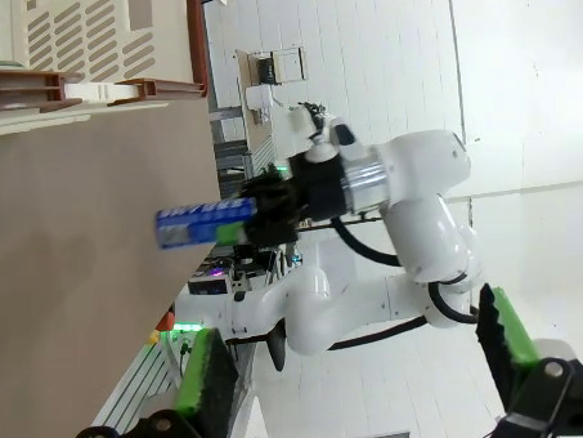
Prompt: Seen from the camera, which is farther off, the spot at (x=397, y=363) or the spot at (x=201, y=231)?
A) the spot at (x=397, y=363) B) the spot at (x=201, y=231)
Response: A

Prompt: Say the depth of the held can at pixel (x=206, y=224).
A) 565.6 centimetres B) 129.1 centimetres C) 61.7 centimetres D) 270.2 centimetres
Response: C

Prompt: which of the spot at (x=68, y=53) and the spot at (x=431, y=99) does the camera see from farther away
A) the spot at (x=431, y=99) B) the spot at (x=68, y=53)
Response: A

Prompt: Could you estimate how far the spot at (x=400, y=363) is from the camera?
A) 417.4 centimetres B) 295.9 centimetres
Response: A

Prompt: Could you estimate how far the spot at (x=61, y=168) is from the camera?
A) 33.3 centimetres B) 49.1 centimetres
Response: B

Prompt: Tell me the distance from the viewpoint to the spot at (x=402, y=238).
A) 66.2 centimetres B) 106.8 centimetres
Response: A

